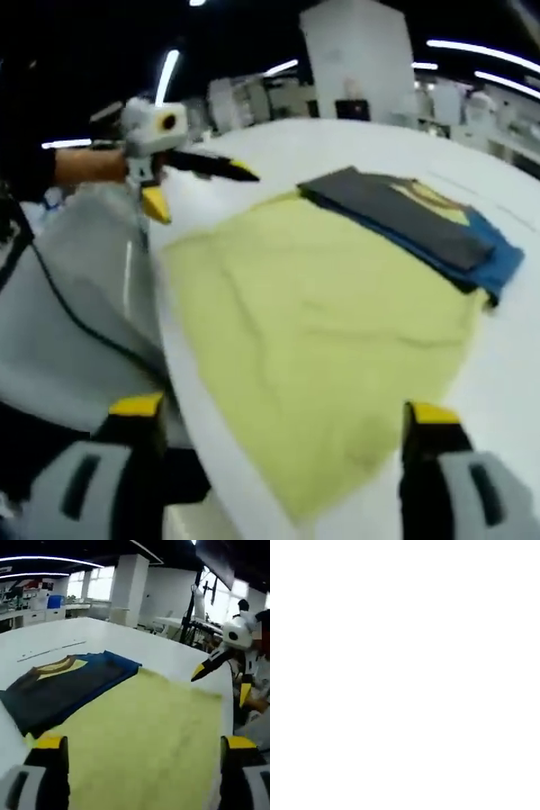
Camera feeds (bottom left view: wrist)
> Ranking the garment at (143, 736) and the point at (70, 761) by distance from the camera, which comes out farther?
the garment at (143, 736)
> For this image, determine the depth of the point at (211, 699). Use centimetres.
32.8 centimetres
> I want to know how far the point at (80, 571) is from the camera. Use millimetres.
5193 millimetres
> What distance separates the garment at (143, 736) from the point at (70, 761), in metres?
0.118 metres
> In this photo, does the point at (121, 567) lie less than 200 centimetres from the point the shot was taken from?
no
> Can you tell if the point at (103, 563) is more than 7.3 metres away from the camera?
no
